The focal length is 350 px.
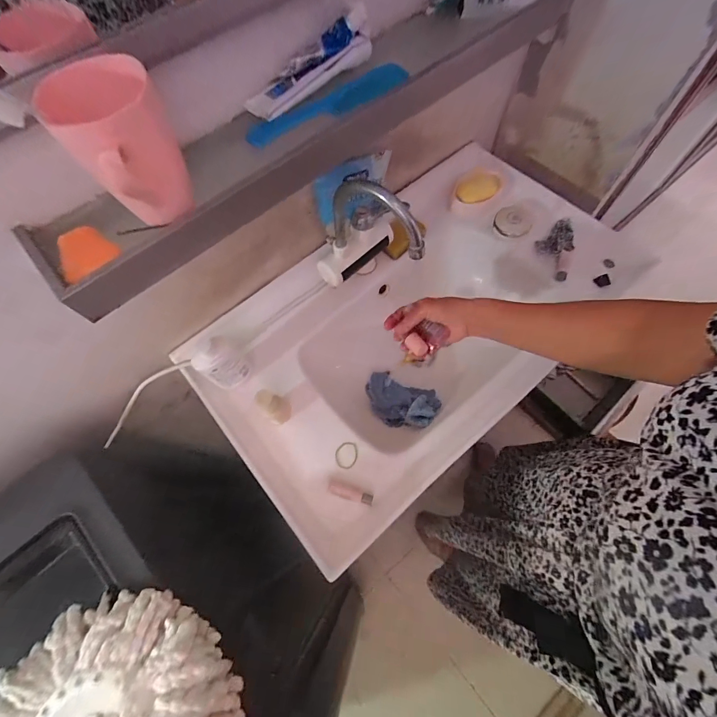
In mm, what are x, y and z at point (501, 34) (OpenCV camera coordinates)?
(189, -429, 467)

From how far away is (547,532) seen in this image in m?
0.428

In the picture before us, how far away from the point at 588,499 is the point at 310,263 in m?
0.572

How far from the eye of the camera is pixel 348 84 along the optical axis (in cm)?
42.6

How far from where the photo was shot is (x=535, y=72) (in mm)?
729

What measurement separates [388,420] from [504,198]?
50.4 cm

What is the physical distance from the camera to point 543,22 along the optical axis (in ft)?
1.697

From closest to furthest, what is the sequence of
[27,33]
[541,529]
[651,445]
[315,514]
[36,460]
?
1. [651,445]
2. [27,33]
3. [541,529]
4. [315,514]
5. [36,460]

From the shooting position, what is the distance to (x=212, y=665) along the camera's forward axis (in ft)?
1.222

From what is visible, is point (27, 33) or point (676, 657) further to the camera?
point (27, 33)

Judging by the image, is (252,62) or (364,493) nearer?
(252,62)

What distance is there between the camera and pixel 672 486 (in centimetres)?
22.9

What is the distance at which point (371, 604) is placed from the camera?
1.125 metres

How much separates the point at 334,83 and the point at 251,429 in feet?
1.631

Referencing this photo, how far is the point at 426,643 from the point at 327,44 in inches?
56.35

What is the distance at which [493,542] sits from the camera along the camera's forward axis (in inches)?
20.95

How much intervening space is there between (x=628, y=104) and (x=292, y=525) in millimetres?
892

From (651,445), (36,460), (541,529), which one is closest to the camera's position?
(651,445)

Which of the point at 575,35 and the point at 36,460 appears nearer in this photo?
the point at 36,460

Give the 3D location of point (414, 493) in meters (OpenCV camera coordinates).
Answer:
(0.084, 0.203, 0.530)

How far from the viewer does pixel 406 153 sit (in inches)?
26.20

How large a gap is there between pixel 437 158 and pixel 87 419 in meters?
0.855

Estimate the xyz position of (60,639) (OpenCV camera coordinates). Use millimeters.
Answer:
(-332, 313, 392)
